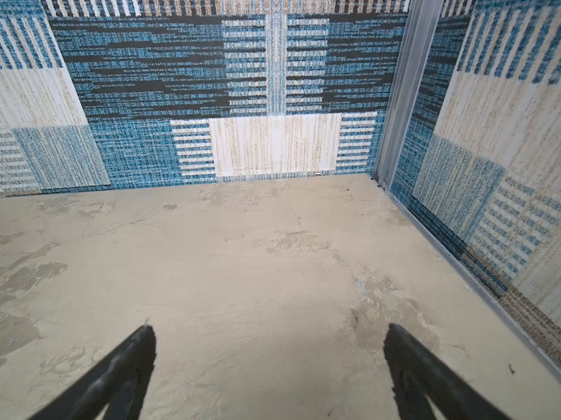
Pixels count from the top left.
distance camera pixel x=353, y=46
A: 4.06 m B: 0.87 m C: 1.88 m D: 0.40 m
D
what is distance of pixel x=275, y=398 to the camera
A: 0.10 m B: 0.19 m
B
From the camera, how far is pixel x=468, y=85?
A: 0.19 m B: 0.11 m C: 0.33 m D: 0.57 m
C
